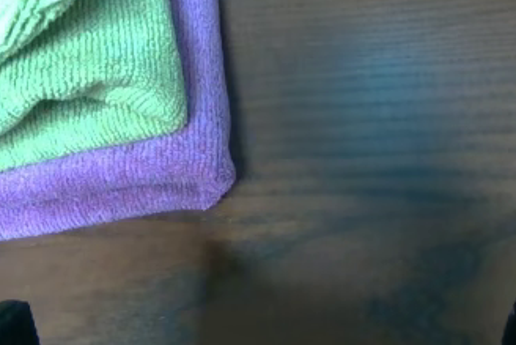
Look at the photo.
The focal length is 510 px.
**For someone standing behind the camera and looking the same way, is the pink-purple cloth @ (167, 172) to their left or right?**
Left

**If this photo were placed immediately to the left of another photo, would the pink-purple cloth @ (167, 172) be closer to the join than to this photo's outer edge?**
No

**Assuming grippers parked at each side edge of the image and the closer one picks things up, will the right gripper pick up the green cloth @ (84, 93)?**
No

